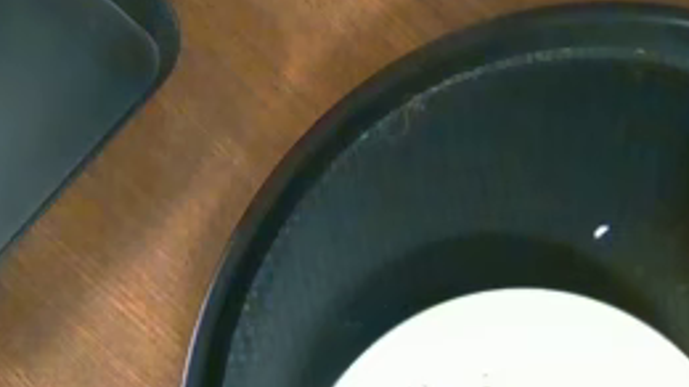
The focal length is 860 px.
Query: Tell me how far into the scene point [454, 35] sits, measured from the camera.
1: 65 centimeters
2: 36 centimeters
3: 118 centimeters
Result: 2
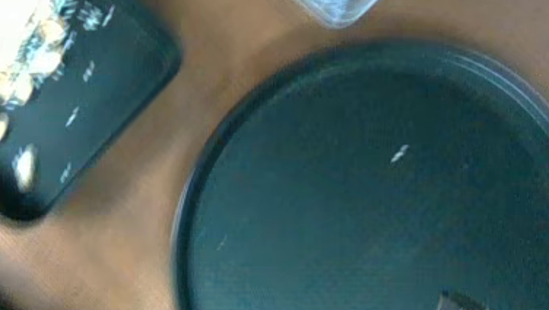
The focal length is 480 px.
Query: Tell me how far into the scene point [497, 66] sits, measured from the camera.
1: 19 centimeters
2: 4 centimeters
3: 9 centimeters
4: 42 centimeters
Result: 4
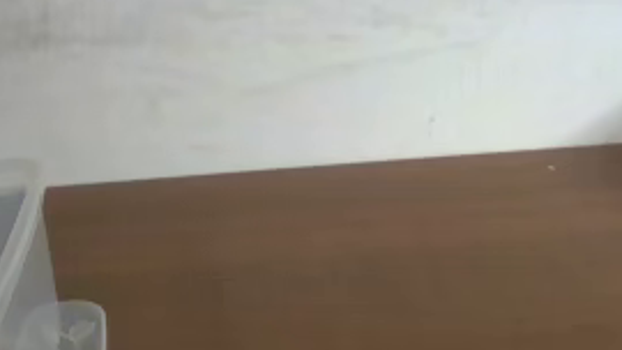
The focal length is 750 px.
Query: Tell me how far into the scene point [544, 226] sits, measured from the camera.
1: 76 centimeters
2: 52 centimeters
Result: 2
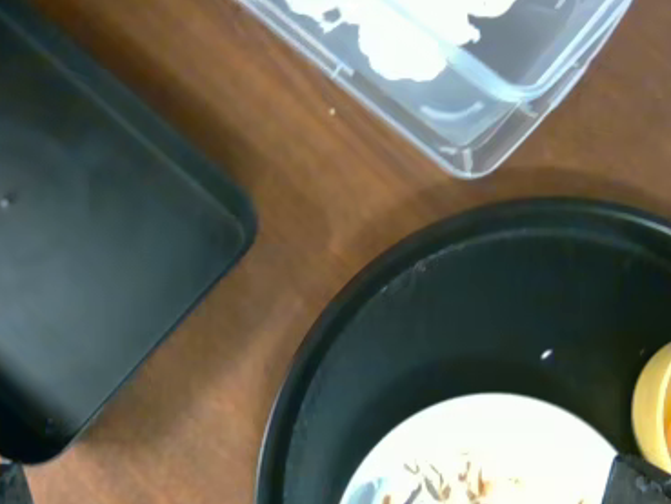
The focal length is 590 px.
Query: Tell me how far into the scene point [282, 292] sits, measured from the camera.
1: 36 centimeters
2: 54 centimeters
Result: 1
